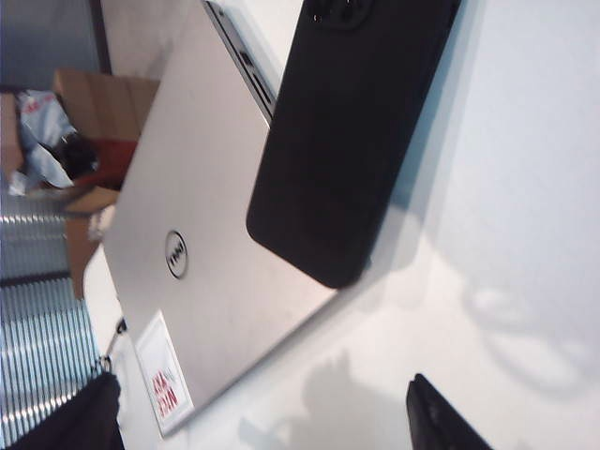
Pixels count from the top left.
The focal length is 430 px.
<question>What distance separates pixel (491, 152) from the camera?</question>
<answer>Depth: 17.6 cm.</answer>
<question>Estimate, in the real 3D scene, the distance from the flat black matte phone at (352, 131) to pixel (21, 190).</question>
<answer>157.7 cm or so.</answer>
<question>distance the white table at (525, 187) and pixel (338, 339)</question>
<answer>13.5 cm or so.</answer>
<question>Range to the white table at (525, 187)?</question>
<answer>16.6 cm from the camera.</answer>
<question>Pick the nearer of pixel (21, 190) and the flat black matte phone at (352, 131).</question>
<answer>The flat black matte phone at (352, 131) is nearer the lens.</answer>
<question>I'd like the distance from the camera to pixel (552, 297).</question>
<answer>16.2 cm, roughly.</answer>
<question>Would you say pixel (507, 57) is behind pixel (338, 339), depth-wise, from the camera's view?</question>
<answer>No</answer>
